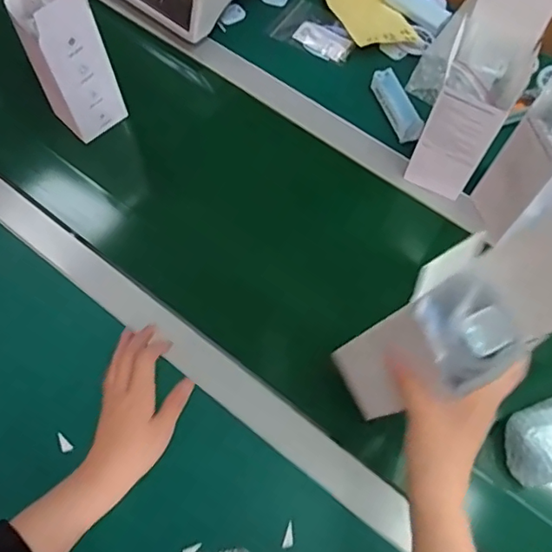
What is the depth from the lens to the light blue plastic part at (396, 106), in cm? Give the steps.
Edges: (378, 70), (416, 140)
Physical size across the line of sight: about 10.7 cm
Size in the image = sqrt((416 - 378)^2 + (140 - 70)^2) = 80 px
Focal length: about 540 px
Depth = focal length * physical size / size in the image = 540 * 10.7 / 80 = 72.2 cm
